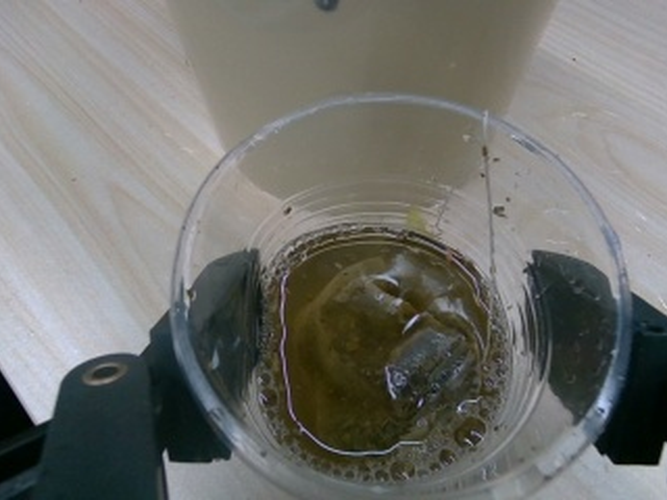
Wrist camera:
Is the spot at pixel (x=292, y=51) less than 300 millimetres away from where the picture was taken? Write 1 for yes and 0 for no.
1
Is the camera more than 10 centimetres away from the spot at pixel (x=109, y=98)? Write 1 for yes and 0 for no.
1
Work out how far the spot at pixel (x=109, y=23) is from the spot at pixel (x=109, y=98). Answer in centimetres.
6 centimetres
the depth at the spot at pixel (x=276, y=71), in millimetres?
135 millimetres
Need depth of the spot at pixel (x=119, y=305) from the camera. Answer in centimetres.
16 centimetres
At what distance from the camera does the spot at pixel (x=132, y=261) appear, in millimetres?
174 millimetres
